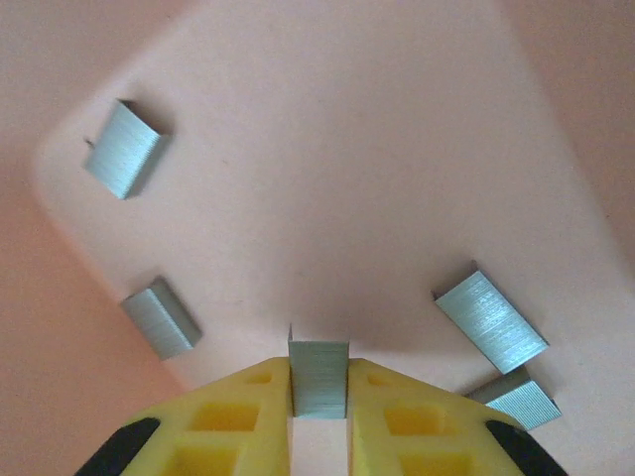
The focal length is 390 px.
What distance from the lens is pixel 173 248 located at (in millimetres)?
102

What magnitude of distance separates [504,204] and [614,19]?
1.50 inches

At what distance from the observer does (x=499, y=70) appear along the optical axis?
0.250 ft

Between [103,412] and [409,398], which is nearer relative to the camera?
[409,398]

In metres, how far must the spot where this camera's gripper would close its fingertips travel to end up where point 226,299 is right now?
0.032

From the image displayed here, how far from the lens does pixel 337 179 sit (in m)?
0.089

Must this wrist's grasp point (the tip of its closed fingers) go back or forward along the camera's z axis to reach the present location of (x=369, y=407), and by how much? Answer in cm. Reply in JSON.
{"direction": "back", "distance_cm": 2.6}

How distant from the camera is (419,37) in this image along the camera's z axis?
7.7 centimetres

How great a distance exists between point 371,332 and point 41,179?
0.312 feet

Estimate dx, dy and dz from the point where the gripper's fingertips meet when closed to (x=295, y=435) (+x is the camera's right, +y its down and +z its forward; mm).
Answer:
(-7, 26, 23)

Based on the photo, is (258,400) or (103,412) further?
(103,412)

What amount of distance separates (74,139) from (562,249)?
118 mm

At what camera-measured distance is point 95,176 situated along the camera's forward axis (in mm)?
93

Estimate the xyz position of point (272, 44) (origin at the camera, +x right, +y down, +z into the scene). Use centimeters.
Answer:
(-0.9, -4.1, 8.1)

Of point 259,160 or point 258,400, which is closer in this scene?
point 258,400

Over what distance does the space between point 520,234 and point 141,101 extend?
0.300 feet

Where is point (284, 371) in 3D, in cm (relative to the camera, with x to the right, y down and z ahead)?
(-0.7, 2.8, 8.2)

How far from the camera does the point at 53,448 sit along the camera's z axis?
3.27 inches

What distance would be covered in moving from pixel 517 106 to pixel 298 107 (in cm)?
4.5

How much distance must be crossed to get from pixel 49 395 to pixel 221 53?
3.35 inches

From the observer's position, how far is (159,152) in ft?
0.301

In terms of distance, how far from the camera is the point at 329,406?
8.6 centimetres

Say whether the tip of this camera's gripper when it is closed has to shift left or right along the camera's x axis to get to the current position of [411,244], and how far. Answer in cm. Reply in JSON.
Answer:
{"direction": "right", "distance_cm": 2.1}

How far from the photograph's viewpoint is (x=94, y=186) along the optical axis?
10.0cm

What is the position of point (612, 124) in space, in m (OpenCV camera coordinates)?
(0.059, -0.023, 0.077)
